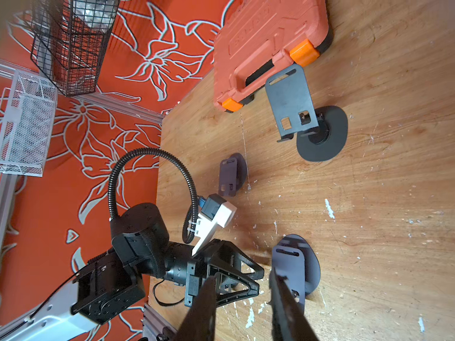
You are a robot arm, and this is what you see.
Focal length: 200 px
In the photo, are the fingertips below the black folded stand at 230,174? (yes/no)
Yes
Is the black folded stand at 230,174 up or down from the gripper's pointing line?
down
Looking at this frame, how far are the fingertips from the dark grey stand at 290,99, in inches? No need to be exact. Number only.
9
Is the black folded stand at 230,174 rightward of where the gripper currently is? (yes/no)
No
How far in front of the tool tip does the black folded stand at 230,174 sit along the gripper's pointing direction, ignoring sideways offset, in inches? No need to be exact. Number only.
13
